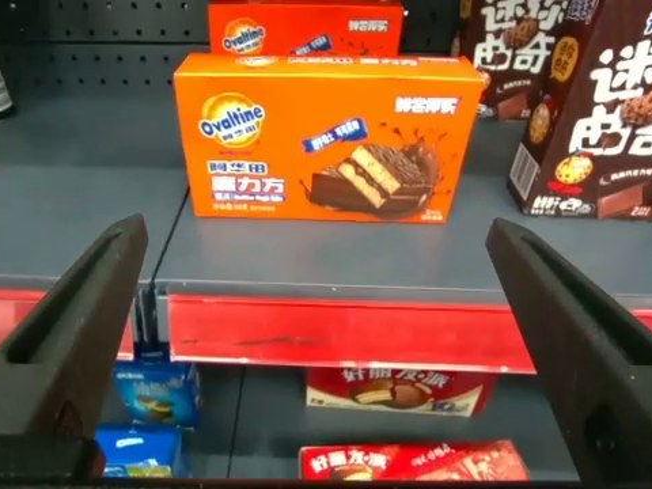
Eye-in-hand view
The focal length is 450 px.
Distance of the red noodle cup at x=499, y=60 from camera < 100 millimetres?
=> I don't see any red noodle cup in this image.
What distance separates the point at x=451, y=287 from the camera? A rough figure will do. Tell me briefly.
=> The point at x=451, y=287 sits about 259 millimetres away.
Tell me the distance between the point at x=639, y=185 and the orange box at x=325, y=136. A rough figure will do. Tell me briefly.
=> 211 millimetres or so.
